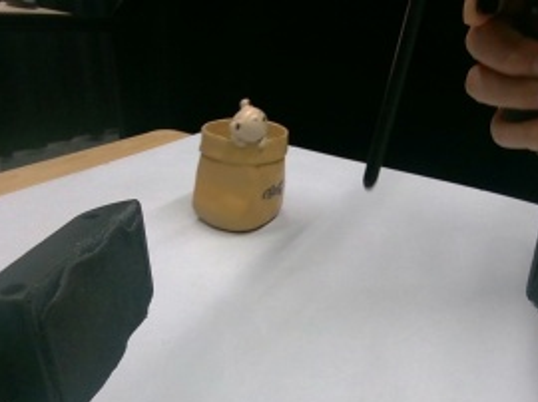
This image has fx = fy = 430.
Not the length, the width: how wide is the pot at <240, 174>?
Answer:
0.071 metres.
Work out how long the pot at <240, 174> is.
Answer:
0.104 metres.
